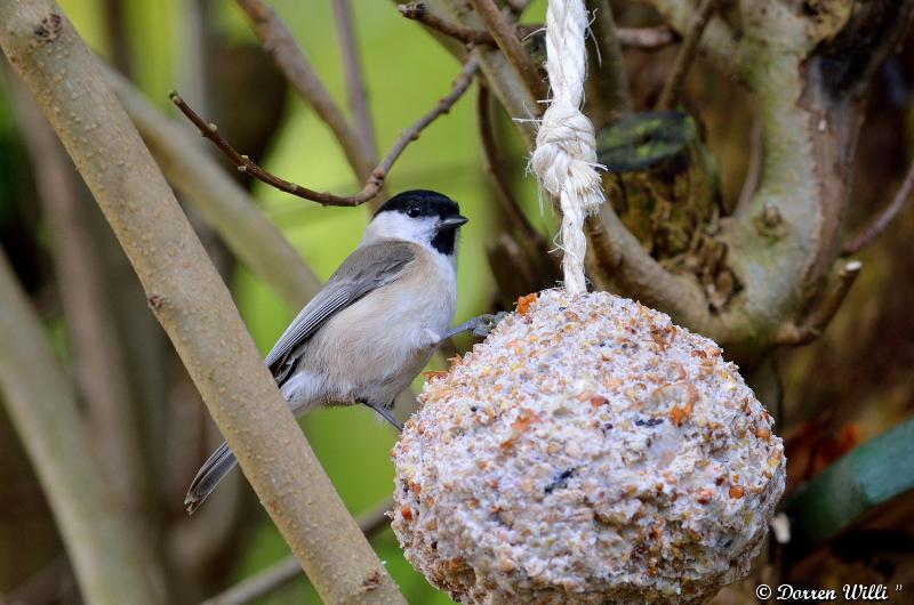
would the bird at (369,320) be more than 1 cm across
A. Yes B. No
A.
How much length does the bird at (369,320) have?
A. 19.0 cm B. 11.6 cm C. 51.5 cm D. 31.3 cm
B.
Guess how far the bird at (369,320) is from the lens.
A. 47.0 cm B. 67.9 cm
A.
